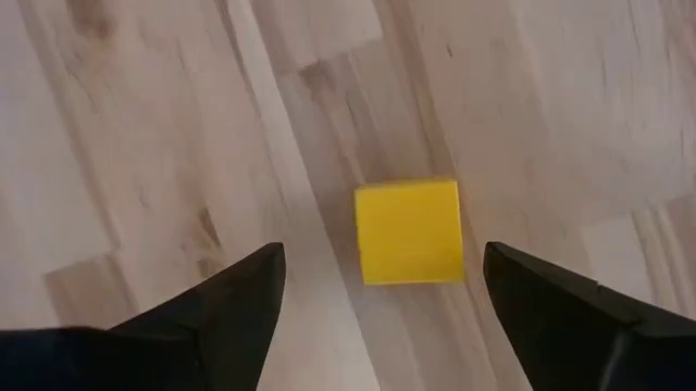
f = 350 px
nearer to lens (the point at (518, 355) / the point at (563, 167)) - The point at (518, 355)
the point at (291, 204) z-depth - 0.138 m
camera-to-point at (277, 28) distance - 0.134 m
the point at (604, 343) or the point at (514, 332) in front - The point at (604, 343)
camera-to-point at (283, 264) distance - 0.106 m
